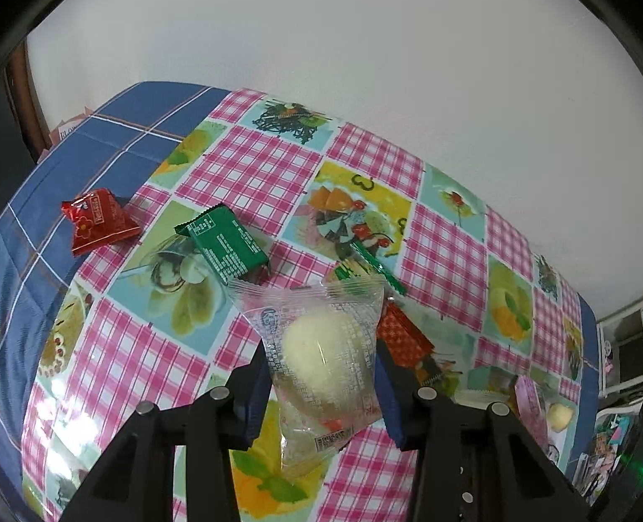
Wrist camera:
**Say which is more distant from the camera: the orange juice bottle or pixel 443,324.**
This photo doesn't show any orange juice bottle.

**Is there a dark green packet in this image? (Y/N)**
Y

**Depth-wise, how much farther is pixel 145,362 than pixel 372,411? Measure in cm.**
Roughly 6.6 centimetres farther from the camera.

